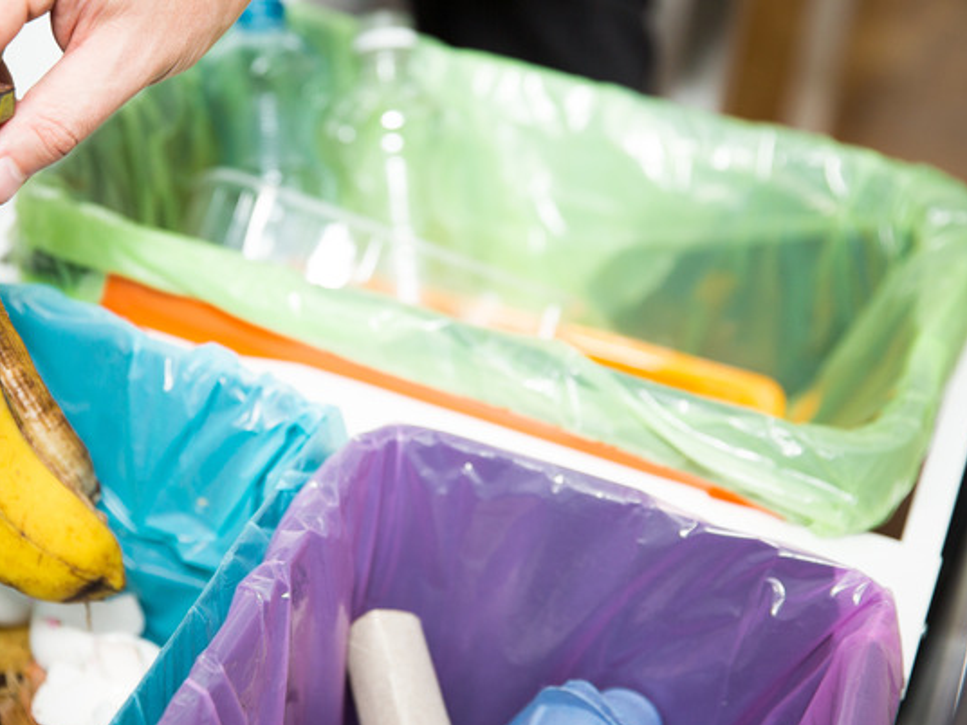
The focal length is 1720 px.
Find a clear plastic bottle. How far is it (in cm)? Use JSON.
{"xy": [385, 145], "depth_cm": 99.5}
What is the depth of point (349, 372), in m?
0.745
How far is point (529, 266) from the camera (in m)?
0.996
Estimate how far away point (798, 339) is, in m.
0.957
